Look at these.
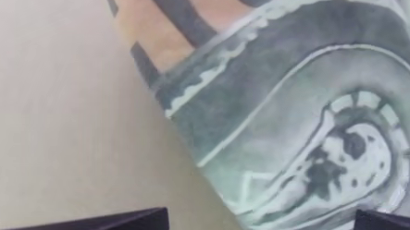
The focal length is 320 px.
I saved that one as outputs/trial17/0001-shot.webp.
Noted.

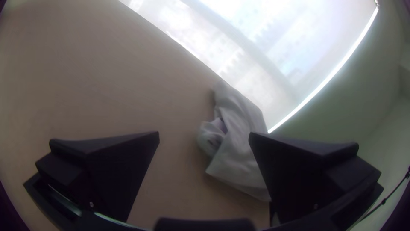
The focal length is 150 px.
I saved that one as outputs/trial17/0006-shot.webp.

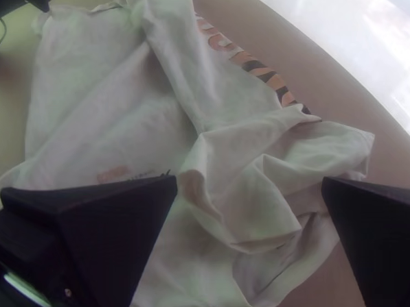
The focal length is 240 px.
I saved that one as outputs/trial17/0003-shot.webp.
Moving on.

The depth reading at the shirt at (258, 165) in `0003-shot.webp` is 20 centimetres.
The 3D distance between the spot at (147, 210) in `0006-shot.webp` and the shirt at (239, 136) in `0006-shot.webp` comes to 17 centimetres.
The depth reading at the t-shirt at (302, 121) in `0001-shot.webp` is 11 centimetres.
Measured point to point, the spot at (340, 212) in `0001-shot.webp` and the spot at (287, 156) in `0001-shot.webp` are 3 centimetres apart.
